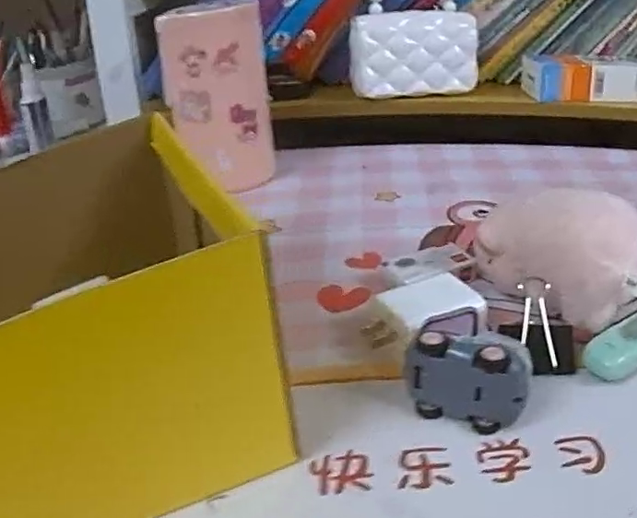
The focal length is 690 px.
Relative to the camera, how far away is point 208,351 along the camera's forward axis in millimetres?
259

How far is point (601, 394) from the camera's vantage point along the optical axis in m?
0.325

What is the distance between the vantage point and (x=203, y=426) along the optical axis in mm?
273

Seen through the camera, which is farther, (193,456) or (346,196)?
(346,196)

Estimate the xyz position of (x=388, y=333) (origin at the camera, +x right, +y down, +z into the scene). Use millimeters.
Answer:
(38, 40, 367)

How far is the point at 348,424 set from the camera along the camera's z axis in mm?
323

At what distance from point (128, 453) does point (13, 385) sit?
0.058m

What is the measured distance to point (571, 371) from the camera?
0.339m

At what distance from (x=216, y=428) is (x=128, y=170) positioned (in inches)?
8.30

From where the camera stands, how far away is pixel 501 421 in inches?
11.97

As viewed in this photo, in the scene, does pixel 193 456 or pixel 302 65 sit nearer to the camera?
pixel 193 456

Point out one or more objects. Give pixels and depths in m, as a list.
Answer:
- yellow box (11,403): 0.230 m
- toy car (471,378): 0.300 m

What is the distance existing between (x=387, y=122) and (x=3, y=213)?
430 mm

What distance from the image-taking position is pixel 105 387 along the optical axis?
24.5 centimetres

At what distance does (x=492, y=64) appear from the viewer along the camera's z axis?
69.1cm

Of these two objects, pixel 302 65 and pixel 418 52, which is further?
pixel 302 65

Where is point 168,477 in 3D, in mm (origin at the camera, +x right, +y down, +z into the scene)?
(-65, 89, 275)

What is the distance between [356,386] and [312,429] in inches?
1.48
